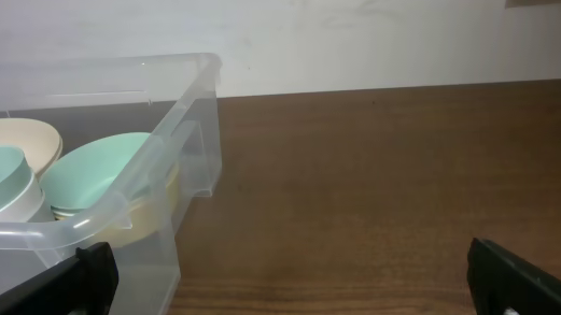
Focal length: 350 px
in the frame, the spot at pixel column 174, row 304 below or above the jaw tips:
Below
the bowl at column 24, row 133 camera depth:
16 in
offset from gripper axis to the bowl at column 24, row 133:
Left by 12 in, down by 4 in
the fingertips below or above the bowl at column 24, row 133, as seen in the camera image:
Below
